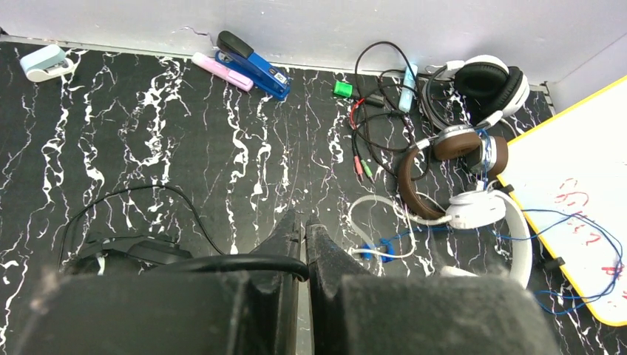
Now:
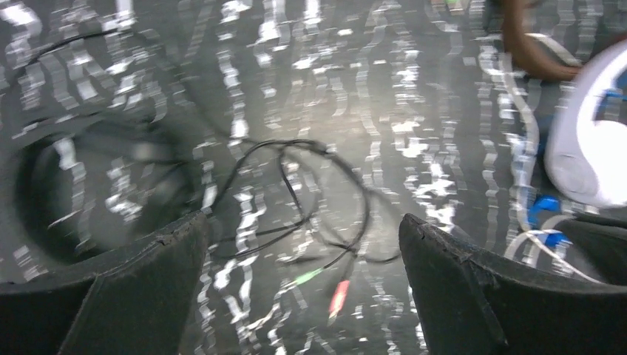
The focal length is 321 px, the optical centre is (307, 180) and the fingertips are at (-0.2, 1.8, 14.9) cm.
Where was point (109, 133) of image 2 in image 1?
[150, 248]
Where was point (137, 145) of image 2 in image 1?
[168, 257]
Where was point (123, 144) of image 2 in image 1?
[160, 256]
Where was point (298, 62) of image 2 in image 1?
[277, 208]
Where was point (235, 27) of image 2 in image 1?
[235, 186]
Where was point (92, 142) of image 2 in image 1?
[136, 254]
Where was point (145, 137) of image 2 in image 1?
[174, 252]
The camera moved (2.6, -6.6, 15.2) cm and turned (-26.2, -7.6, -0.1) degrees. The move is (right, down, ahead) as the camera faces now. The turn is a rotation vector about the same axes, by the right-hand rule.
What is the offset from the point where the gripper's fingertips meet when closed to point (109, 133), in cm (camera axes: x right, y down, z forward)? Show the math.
Match in image 1: (150, 248)
Lens distortion: small
Corrected for the turn = (150, 248) rotated by (26.2, 7.6, 0.1) degrees = (199, 98)
Parallax in x = 199 - 109 = 90 px
Pixels from centre = 199 - 307 = -108 px
Depth = (focal length * move right - pixels from centre * move ahead) / parallax = (321 * 2.6 - (-108) * 15.2) / 90 = (834.6 - (-1641.6)) / 90 = 2476.2 / 90 = 27.5 cm
Right of the camera: about -17.2 cm
Down from the camera: about -4.1 cm
Offset = (right, down, depth) - fingertips = (-17.2, -4.1, 27.5) - (-0.2, 1.8, 14.9) = (-17.0, -5.9, 12.6) cm
If I closed now, would that point be between the fingertips? no
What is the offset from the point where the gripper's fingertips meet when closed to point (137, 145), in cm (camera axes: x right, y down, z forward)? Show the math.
Match in image 1: (168, 257)
Lens distortion: small
Corrected for the turn = (168, 257) rotated by (26.2, 7.6, 0.1) degrees = (217, 107)
Parallax in x = 217 - 137 = 80 px
Pixels from centre = 217 - 307 = -90 px
Depth = (focal length * move right - pixels from centre * move ahead) / parallax = (321 * 2.6 - (-90) * 15.2) / 80 = (834.6 - (-1368)) / 80 = 2202.6 / 80 = 27.5 cm
Right of the camera: about -14.8 cm
Down from the camera: about -3.0 cm
Offset = (right, down, depth) - fingertips = (-14.8, -3.0, 27.5) - (-0.2, 1.8, 14.9) = (-14.6, -4.8, 12.6) cm
If I closed now, would that point be between the fingertips? no
